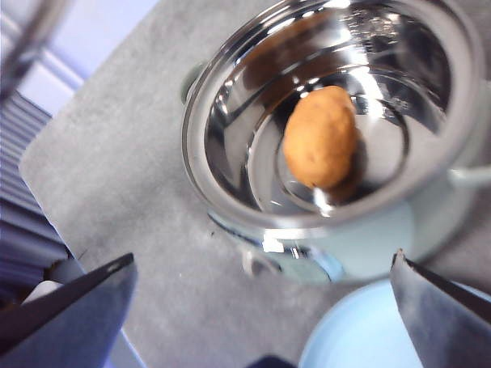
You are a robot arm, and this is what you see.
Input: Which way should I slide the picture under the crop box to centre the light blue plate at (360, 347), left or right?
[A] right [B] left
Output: [B] left
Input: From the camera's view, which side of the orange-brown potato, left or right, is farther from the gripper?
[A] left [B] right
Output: [B] right
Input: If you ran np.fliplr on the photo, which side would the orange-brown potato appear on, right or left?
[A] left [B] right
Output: [A] left
